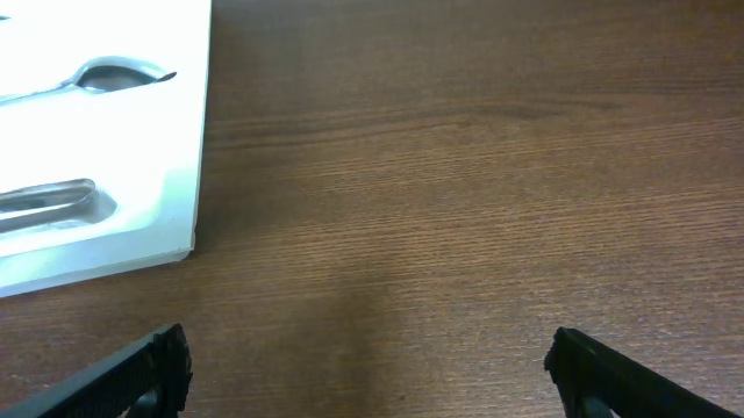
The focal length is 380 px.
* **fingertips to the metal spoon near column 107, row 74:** 297 millimeters
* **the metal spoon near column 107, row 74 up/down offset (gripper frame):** 46 millimeters up
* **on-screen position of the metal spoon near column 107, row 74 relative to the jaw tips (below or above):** above
